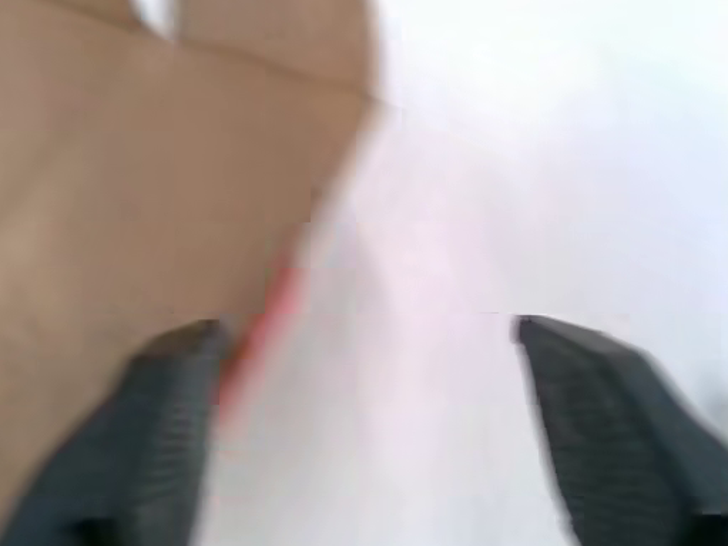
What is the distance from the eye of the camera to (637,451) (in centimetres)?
6.4

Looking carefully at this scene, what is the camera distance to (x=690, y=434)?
63 millimetres

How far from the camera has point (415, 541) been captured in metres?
0.153

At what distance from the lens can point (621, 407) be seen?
0.068 meters

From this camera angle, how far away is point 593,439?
0.073 m

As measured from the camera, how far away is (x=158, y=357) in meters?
0.076

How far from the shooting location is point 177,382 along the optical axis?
0.071 meters

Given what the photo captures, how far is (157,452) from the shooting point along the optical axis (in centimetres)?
6.1

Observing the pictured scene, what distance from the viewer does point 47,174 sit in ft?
0.601
